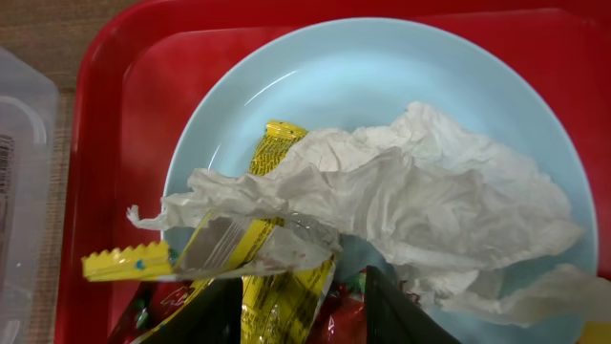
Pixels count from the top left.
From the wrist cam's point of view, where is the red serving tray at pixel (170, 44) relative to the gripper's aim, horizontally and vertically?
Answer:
left: 3.0 inches / up: 2.4 inches
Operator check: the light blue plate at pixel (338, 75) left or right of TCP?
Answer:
right
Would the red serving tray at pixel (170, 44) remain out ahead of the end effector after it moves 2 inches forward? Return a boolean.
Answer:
true
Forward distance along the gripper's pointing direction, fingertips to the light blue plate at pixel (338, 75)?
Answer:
3.8 inches
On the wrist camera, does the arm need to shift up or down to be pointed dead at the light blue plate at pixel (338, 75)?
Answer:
up
